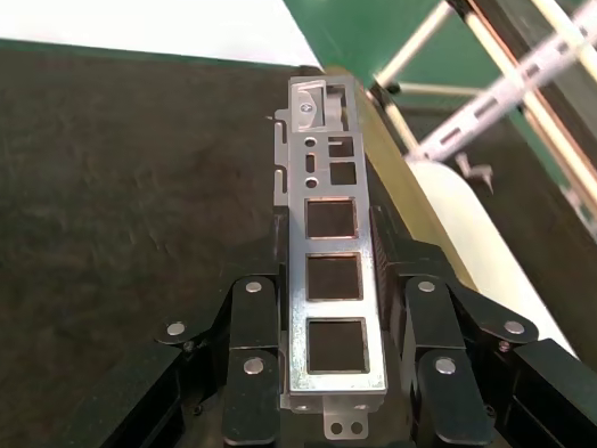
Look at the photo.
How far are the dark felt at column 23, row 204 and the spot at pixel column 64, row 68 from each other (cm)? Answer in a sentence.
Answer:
A straight line from the dark felt at column 23, row 204 to the spot at pixel column 64, row 68 would be 10.1 centimeters long.
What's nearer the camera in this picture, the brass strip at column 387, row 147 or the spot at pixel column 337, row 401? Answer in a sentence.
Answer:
Comparing how far the brass strip at column 387, row 147 and the spot at pixel column 337, row 401 are from the camera, the nearer is the spot at pixel column 337, row 401.
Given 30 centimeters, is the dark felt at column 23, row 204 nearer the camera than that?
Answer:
yes
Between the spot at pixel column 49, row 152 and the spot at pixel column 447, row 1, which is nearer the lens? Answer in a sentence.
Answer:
In this photo, of the spot at pixel column 447, row 1 and the spot at pixel column 49, row 152, the one closer to the camera is the spot at pixel column 49, row 152.
